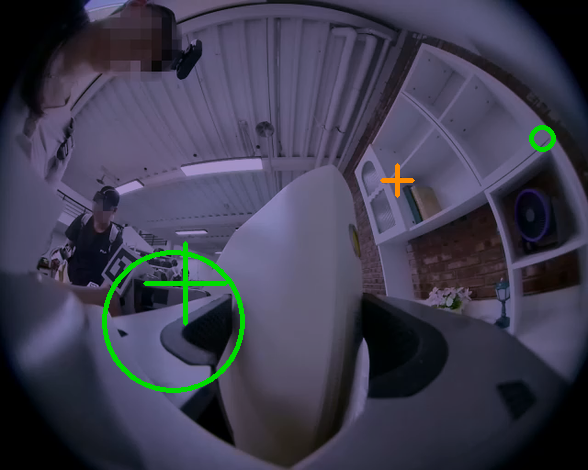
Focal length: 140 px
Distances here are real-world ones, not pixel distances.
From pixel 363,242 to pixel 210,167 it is 7.4 feet.
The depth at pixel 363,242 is 5.3 feet.
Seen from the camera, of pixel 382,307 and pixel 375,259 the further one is pixel 375,259.
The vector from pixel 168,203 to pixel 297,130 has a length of 11.6 feet.
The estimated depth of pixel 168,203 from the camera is 9.2 feet.
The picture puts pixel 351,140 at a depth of 4.6 feet.
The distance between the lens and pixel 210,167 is 5.4 feet.
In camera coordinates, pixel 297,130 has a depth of 5.6 feet.
